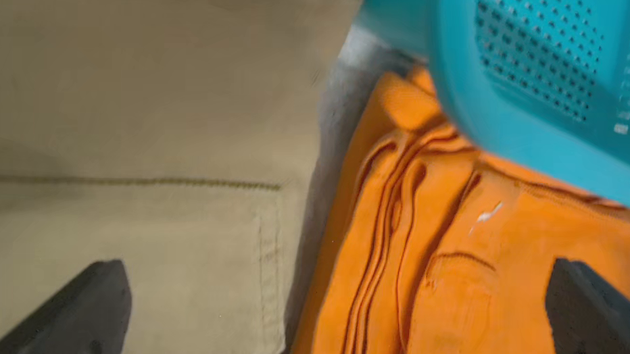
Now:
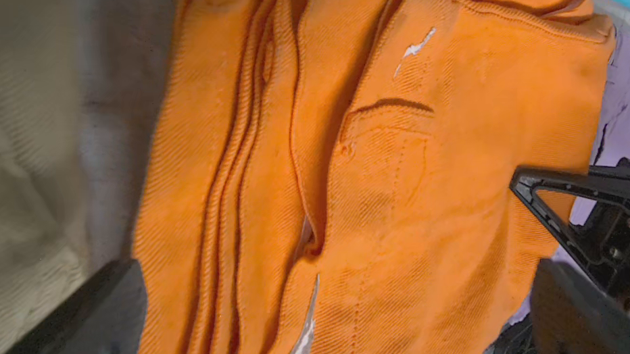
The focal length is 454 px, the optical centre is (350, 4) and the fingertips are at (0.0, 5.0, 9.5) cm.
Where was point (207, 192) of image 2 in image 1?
[352, 304]
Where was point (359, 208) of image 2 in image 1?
[433, 341]
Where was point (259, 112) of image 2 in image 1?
[387, 251]
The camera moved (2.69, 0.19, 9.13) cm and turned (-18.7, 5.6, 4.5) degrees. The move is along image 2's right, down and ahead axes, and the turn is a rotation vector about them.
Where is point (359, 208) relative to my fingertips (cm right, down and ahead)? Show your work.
Match in image 1: (433, 341)
Lens distortion: small, but non-square pixels can throw off triangulation
Depth ≈ 19.5 cm
Right of the camera ≈ 0.4 cm
Down from the camera ≈ 8.2 cm
From the fingertips = (right, down, depth) - fingertips = (0.4, 8.2, 19.5) - (0.0, 5.0, 9.5) = (0.4, 3.2, 10.0) cm
Between the fingers? no
